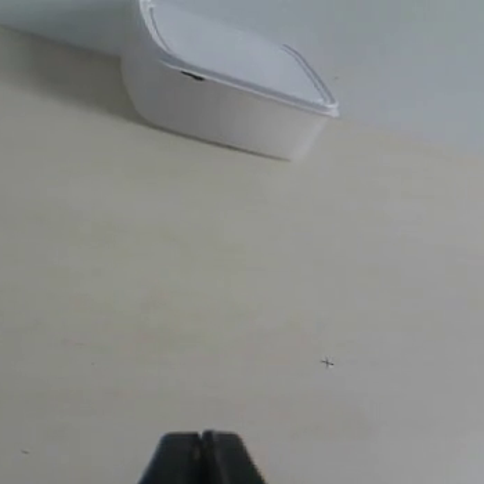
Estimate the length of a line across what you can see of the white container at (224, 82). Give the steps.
Actual span ≈ 19.5 cm
Opposite edges: (122, 50), (328, 122)
Span in the image = √((328 − 122)² + (122 − 50)²) = 218 px
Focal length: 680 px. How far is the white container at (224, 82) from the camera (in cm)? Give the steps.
Depth = focal length × actual span ÷ span in the image = 680 × 19.5 ÷ 218 = 60.8 cm
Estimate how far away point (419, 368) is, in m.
0.471
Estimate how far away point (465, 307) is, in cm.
56.1
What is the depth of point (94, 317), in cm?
38.2
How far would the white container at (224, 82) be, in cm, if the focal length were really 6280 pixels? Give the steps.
Depth = focal length × actual span ÷ span in the image = 6280 × 19.5 ÷ 218 = 561.7 cm
